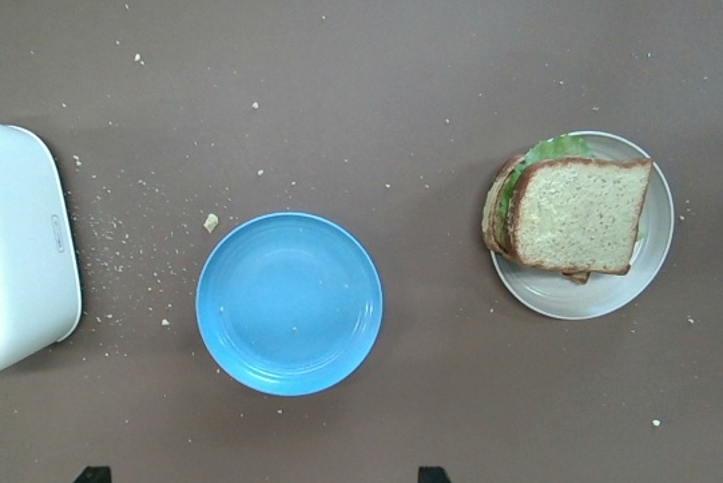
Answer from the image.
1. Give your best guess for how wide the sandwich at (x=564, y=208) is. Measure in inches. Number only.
5.7
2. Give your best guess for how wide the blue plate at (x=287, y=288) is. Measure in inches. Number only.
7.7
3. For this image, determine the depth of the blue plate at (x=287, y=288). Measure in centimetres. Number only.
56.5
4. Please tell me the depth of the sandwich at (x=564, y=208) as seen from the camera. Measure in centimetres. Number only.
47.9
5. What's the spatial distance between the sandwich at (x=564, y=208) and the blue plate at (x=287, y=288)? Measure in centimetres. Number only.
28.3
